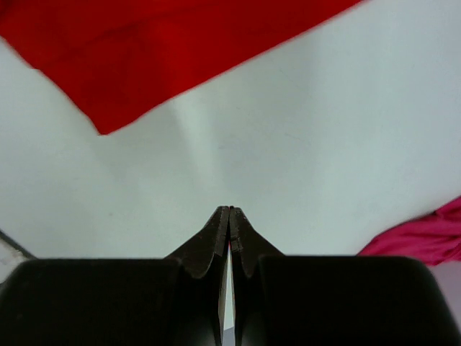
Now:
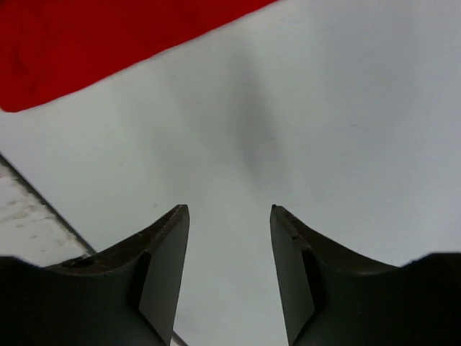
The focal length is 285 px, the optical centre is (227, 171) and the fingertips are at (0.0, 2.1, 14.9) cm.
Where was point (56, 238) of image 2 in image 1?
[1, 258]
